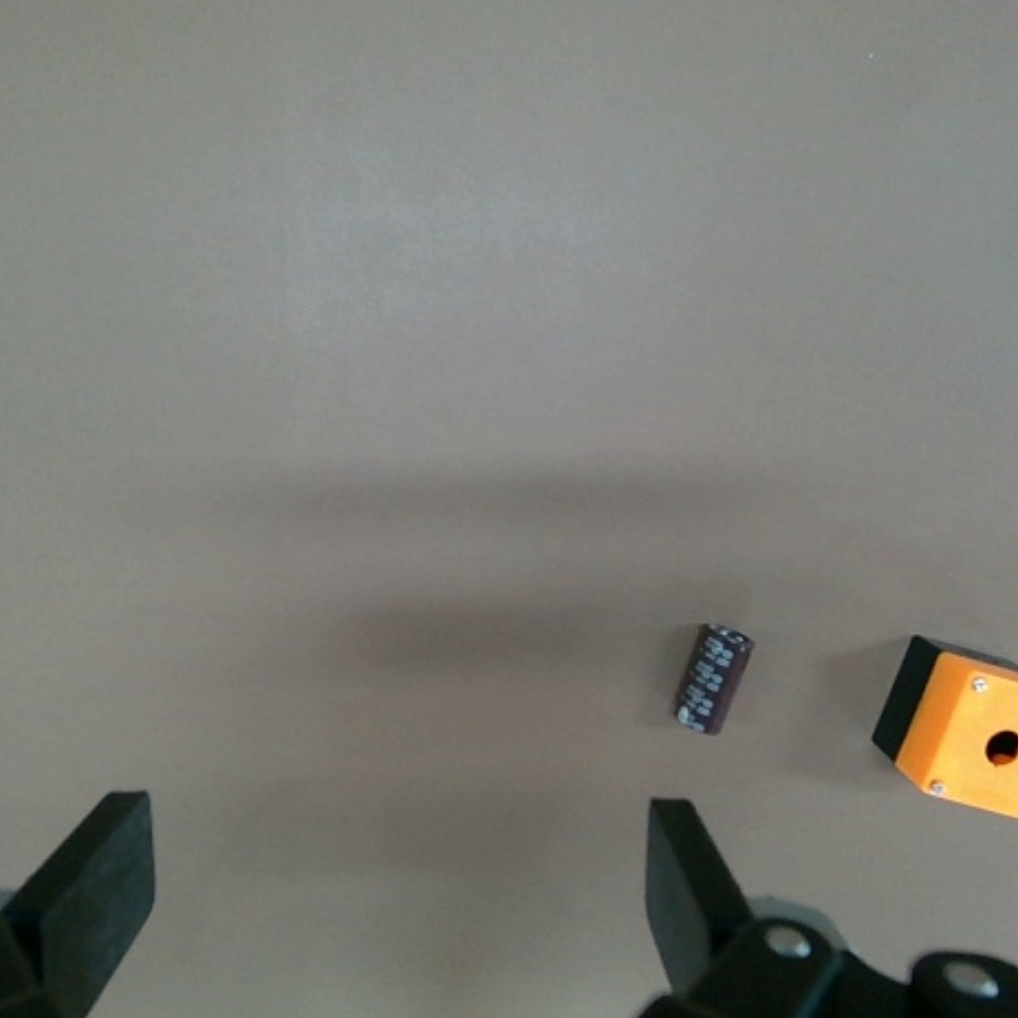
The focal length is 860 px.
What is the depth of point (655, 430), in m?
0.503
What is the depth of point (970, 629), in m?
0.527
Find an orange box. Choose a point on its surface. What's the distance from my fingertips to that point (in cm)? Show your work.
Where the fingertips would meet: pixel (407, 820), depth ≈ 16.4 cm
Orange box: pixel (979, 732), depth ≈ 47.5 cm
Ahead = object depth - fingertip depth = 47.5 - 16.4 = 31.1 cm
Right of the fingertips ≈ 30.1 cm
Down from the fingertips ≈ 6.5 cm
Total distance = √(ahead² + right² + down²) = √(31.1² + 30.1² + 6.5²) = 43.8 cm
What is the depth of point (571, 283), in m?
0.487
